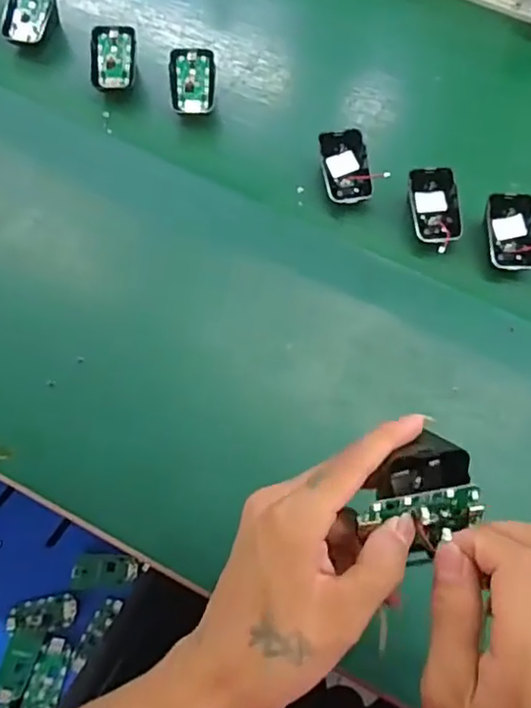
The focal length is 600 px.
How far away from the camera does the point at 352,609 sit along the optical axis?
272mm

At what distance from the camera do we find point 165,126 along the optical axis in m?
0.60

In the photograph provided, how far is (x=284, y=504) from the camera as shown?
277 mm

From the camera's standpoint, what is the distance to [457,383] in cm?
47.3

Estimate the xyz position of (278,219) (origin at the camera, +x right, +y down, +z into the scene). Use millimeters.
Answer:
(13, -125, 548)

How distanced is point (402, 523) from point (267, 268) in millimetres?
287

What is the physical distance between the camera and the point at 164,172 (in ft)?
1.88

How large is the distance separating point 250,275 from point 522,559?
333mm

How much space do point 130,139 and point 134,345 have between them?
0.23 m

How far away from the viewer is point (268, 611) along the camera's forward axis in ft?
0.88

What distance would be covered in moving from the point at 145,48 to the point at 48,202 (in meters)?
0.22

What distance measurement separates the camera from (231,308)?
514mm

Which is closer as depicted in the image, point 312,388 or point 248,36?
point 312,388

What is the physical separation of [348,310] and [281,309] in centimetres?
5.7

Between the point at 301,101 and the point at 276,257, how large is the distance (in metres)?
0.20

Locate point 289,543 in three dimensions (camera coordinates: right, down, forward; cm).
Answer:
(1.1, 8.1, 27.3)

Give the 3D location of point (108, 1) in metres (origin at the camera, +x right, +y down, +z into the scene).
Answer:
(-0.179, -0.405, 0.675)

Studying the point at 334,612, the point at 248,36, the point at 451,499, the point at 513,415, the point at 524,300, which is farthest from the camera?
the point at 248,36

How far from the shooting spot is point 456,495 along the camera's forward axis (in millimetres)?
301

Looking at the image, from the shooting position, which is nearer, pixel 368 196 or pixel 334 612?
pixel 334 612

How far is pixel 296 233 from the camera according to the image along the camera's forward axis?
21.28 inches

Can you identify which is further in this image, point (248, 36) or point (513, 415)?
point (248, 36)

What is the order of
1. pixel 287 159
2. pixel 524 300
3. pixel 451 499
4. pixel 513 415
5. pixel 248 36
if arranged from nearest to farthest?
pixel 451 499 → pixel 513 415 → pixel 524 300 → pixel 287 159 → pixel 248 36
